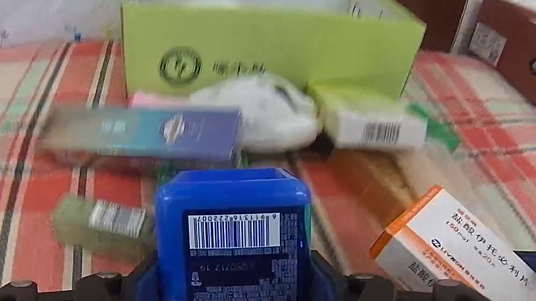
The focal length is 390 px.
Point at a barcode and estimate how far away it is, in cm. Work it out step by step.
Location: (247, 230)
Opposite edges: (189, 232), (280, 229)
Apparent size = sqrt((280 - 189)^2 + (232 - 229)^2) = 91 px
Physical size ≈ 2.9 cm
Depth = focal length * physical size / apparent size = 390 * 2.9 / 91 = 12.4 cm
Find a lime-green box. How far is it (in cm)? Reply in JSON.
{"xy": [200, 23], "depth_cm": 29.4}
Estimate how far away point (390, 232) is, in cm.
16.9
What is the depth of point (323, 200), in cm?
27.3
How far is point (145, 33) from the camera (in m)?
0.29
